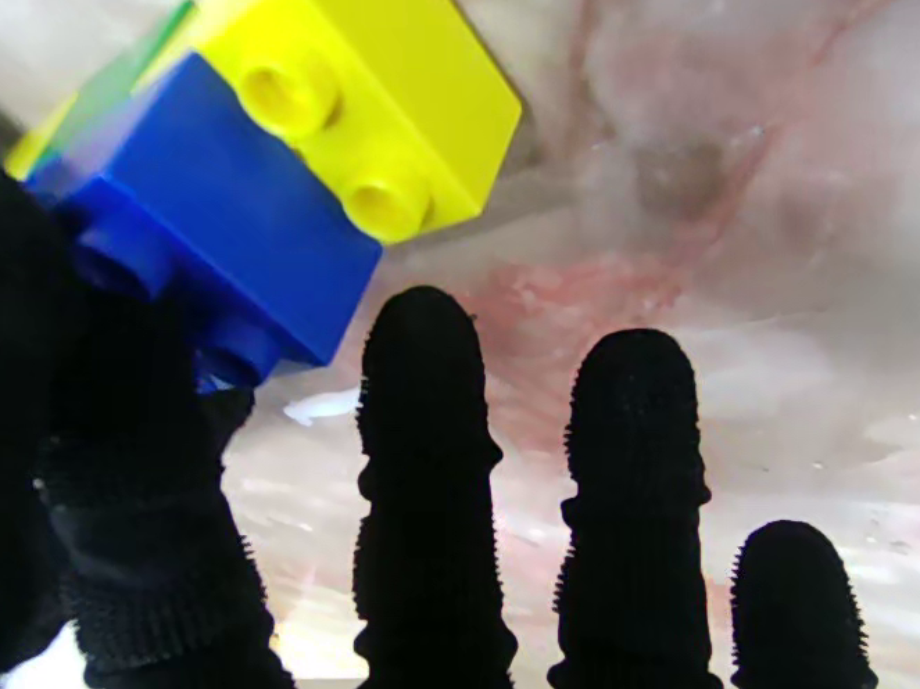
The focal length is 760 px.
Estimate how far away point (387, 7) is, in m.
0.081
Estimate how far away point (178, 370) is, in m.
0.095
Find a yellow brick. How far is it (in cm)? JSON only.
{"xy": [337, 38], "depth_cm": 7.7}
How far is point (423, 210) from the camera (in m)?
0.095
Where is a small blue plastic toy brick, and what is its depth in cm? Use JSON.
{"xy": [201, 215], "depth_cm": 8.7}
